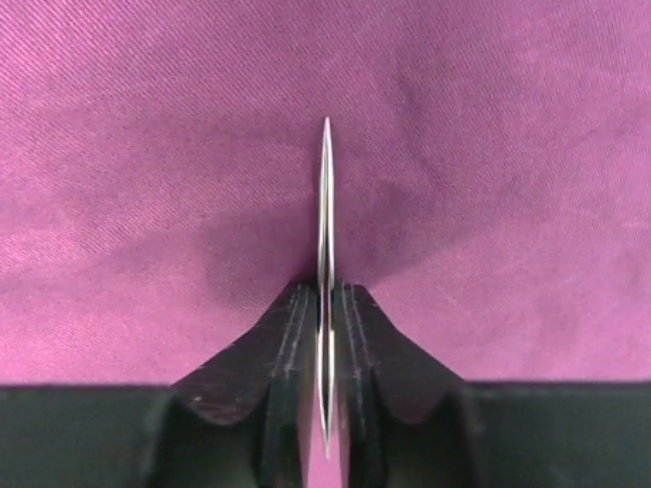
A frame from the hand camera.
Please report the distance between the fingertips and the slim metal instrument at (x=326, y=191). 3.4 centimetres
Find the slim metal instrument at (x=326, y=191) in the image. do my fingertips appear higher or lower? lower
